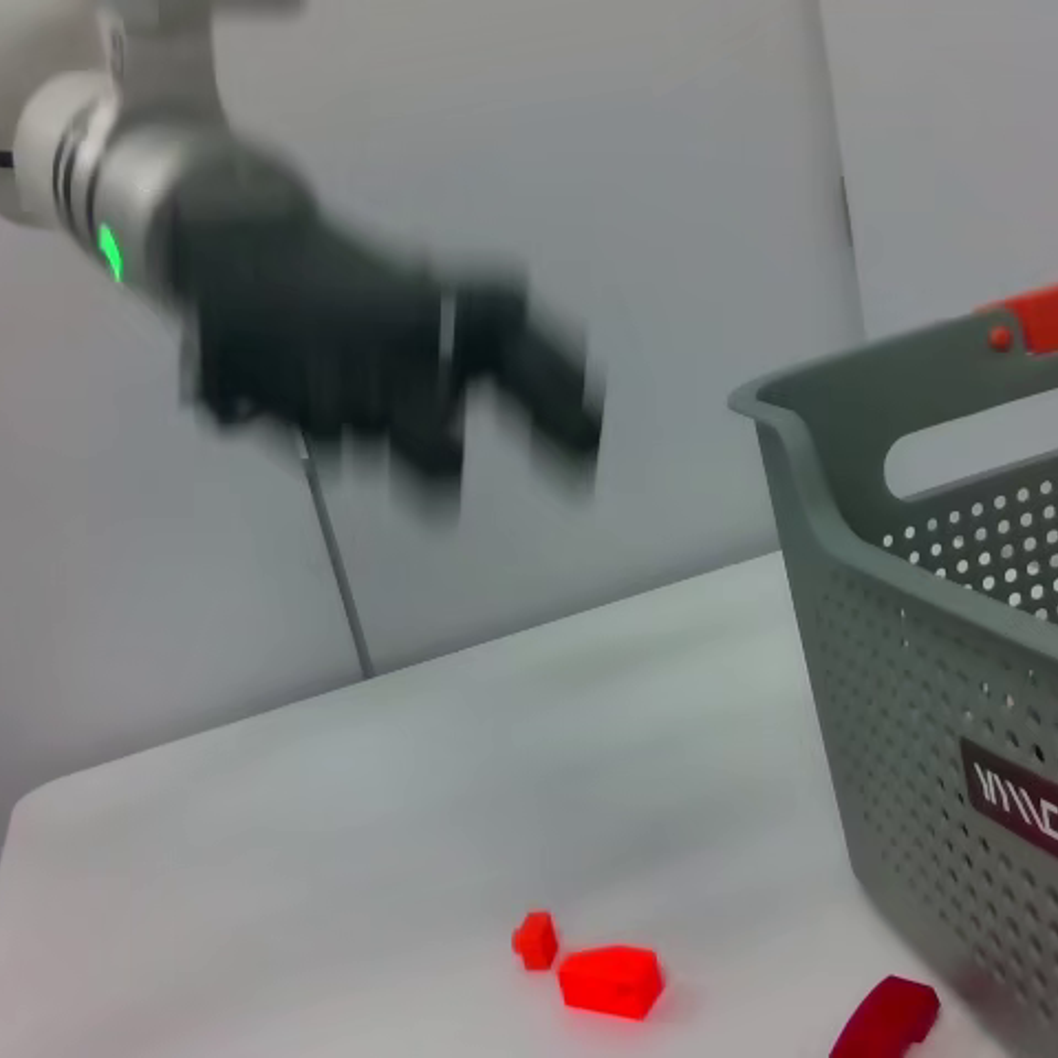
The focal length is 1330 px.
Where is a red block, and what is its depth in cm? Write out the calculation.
Location: (616, 979)
Edges: (561, 968), (662, 989)
Size in pixels = √((662 - 561)² + (989 - 968)²) = 103 px
Actual size ≈ 3.7 cm
Distance = focal length · actual size / size in pixels = 1330 · 3.7 / 103 = 47.8 cm
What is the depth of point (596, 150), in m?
0.84
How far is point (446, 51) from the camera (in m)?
0.80
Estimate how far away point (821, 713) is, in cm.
48.3
